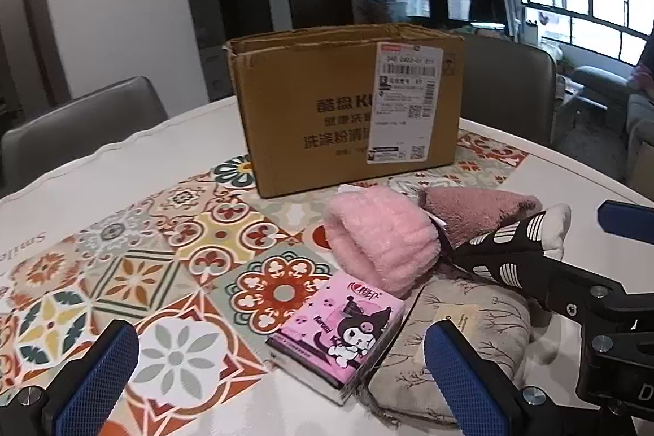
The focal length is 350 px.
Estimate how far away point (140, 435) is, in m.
0.167
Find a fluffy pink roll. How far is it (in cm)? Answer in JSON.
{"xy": [379, 239], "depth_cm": 20.9}
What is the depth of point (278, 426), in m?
0.168
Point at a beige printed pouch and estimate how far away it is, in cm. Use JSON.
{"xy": [478, 332], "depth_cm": 16.4}
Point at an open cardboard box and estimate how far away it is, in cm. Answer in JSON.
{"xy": [345, 106], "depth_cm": 30.7}
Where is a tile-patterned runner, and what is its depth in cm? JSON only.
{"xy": [88, 292], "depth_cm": 27.6}
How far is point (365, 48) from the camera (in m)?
0.276
